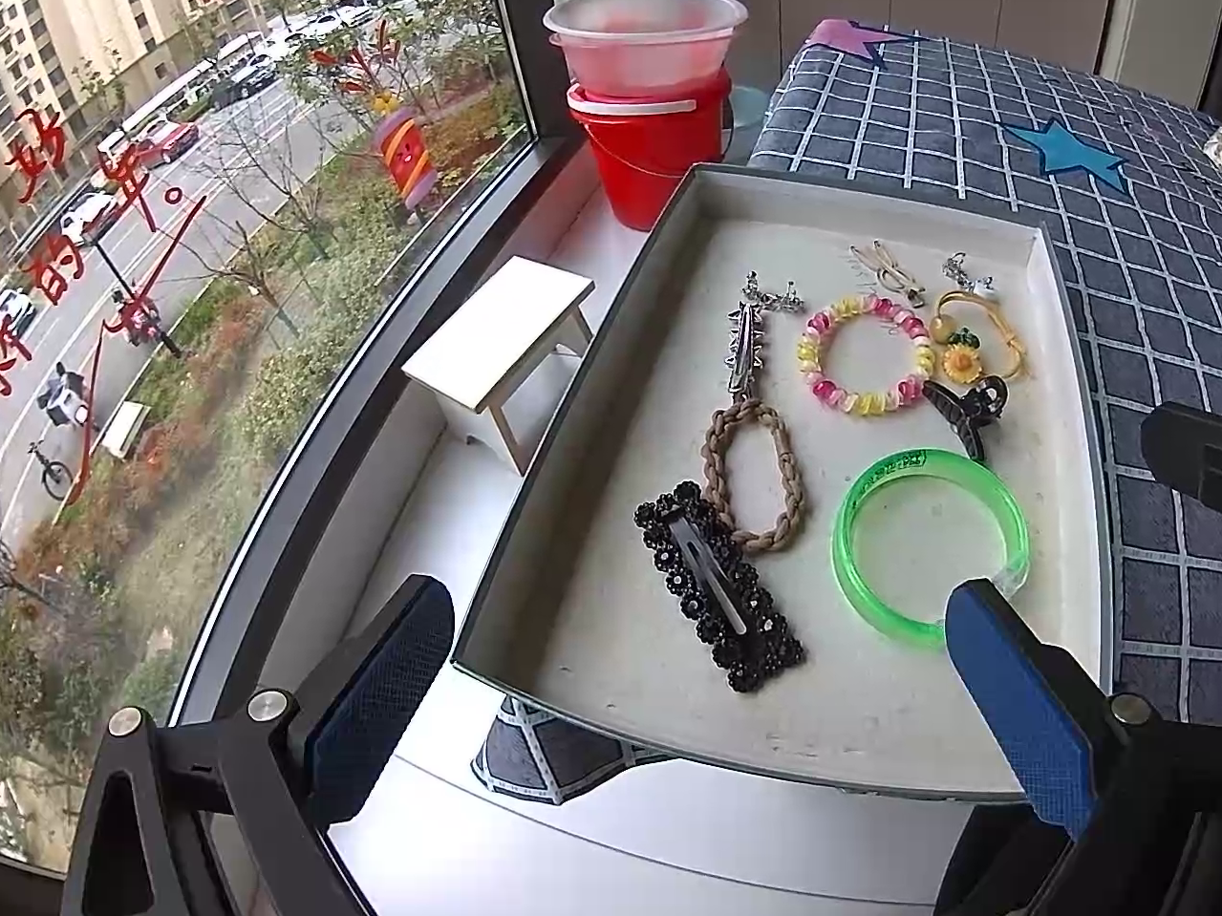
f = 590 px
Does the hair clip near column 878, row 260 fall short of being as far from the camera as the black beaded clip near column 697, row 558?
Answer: no
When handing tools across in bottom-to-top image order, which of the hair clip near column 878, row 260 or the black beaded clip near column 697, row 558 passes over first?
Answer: the black beaded clip
